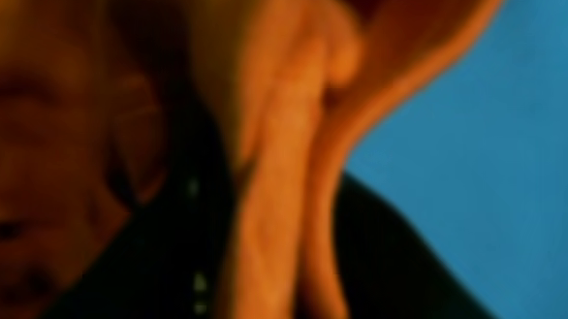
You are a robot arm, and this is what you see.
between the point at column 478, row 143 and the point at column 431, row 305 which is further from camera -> the point at column 478, row 143
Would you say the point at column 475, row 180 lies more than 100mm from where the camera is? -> yes
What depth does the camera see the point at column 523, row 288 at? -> roughly 191mm
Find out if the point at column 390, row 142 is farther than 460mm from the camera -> no
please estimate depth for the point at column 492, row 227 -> roughly 191mm
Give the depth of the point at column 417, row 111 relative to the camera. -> roughly 190mm
